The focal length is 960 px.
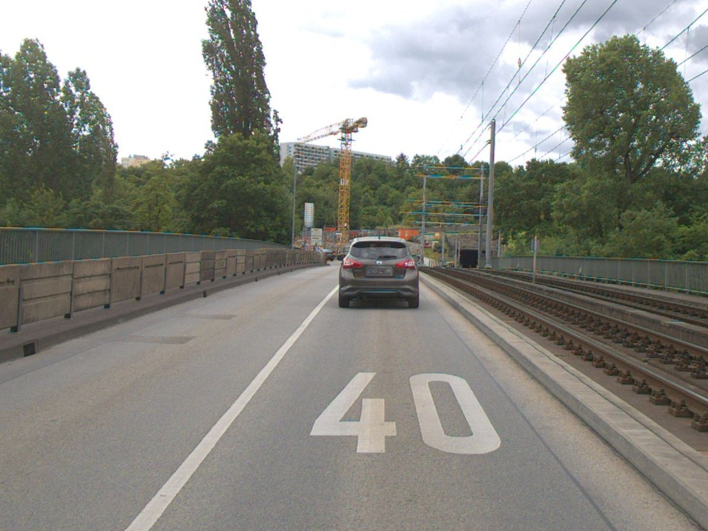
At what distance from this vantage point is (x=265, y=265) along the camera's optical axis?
3951 cm

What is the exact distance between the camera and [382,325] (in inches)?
653

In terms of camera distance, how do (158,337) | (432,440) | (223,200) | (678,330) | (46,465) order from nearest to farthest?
(46,465) < (432,440) < (158,337) < (678,330) < (223,200)

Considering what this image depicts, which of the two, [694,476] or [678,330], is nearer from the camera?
[694,476]

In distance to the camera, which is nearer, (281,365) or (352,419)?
(352,419)

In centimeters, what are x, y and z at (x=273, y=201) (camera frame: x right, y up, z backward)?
(-660, 505, -7889)

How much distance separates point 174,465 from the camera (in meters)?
6.34

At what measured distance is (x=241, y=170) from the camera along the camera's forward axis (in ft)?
261

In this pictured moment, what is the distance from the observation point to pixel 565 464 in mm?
6394

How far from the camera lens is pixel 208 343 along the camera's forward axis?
13.4 metres

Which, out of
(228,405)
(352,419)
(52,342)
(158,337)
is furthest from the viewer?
(158,337)

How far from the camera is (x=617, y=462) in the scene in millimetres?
6511

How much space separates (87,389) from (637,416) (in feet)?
16.8

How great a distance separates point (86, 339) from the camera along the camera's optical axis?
1347 cm

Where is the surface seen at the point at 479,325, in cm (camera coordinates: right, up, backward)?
(220, -101, -1669)

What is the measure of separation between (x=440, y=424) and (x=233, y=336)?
716 cm

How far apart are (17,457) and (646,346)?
9784mm

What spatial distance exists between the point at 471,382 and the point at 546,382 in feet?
2.60

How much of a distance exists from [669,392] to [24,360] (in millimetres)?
7178

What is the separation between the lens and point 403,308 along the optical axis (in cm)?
2064

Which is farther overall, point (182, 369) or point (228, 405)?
point (182, 369)

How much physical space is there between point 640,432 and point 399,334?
8.23m

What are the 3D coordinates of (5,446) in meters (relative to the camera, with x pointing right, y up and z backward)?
(-2.45, -1.21, -6.91)
